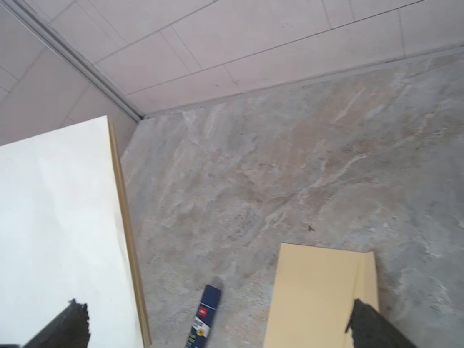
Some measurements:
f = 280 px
How far must the fingertips go to be at the dark blue glue stick at (211, 299), in millimeters? A rough figure will do. Reply in plain English. Straight-line range from the fingertips to the dark blue glue stick at (211, 299): 340 millimetres.
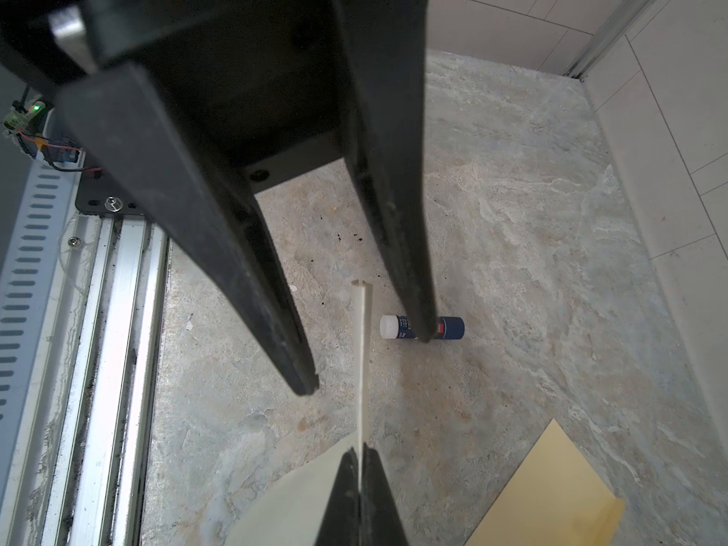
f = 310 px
How far must the fingertips go to be at the small dark blue glue stick at (446, 332), in millimeters? A rough figure will do. Reply in plain English. Straight-line range from the fingertips to the small dark blue glue stick at (446, 332): 280 millimetres.
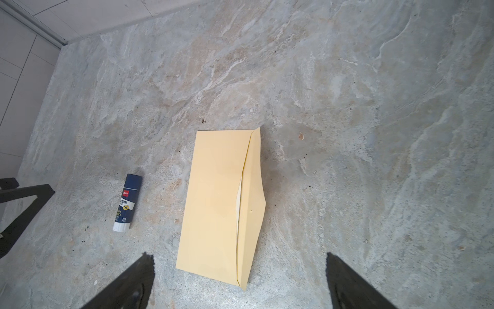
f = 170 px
How far must the fingertips go to be at the envelope at (225, 203), in millimeters? A rough figure will do. Reply in plain English. Straight-line range from the fingertips to the envelope at (225, 203): 183 millimetres.
